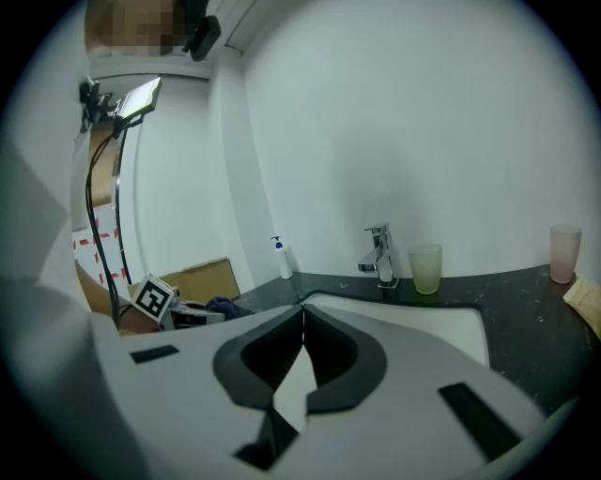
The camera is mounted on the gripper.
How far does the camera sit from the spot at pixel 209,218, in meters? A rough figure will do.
Approximately 0.85 m.
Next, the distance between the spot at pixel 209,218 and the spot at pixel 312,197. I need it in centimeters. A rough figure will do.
Approximately 73 cm.
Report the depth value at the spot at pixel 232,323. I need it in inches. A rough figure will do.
Approximately 3 in.
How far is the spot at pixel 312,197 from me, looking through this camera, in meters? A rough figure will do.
Approximately 0.55 m.
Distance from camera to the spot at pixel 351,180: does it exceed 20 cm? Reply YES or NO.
YES.
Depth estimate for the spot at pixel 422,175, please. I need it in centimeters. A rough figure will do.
Approximately 28 cm.
